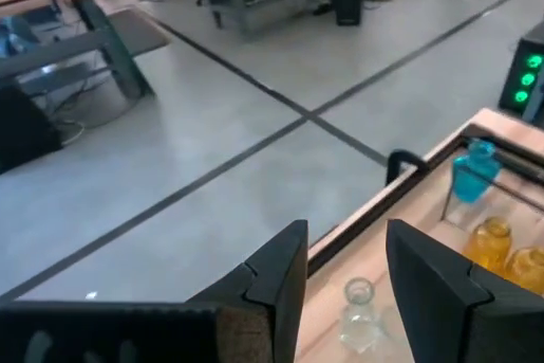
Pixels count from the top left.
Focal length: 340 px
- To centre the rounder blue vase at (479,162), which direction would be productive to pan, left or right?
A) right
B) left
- A
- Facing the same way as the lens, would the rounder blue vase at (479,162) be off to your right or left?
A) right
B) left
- A
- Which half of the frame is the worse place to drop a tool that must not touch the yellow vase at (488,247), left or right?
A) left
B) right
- B
